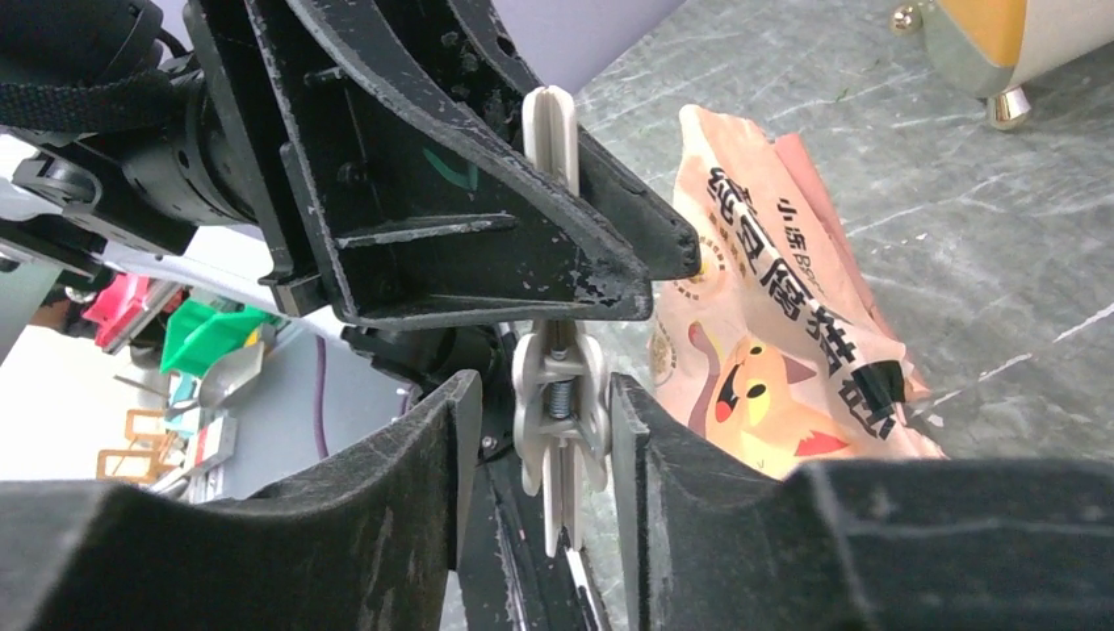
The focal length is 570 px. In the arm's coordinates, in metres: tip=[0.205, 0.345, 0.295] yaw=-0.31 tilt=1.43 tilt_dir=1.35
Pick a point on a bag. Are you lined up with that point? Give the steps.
Bag: at (787, 377)
Going straight down, the gripper lands at: (545, 384)
Gap right in the picture ≈ 0.032 m
Gap up in the picture ≈ 0.054 m
Picture right, in the arm's axes = (cos(yaw), sin(yaw)) = (cos(-0.31), sin(-0.31)) = (0.952, -0.305)
Picture up, in the arm's axes = (-sin(yaw), cos(yaw)) = (0.305, 0.952)
Move = gap right * picture right + gap up * picture up = 0.032 * (0.952, -0.305) + 0.054 * (0.305, 0.952) = (0.047, 0.042) m
Goal = tip + move = (0.205, 0.345) + (0.047, 0.042) = (0.252, 0.387) m
Length of the move = sqrt(0.047^2 + 0.042^2) = 0.063 m
Lined up (within 0.02 m)? 0.063 >= 0.02, so no
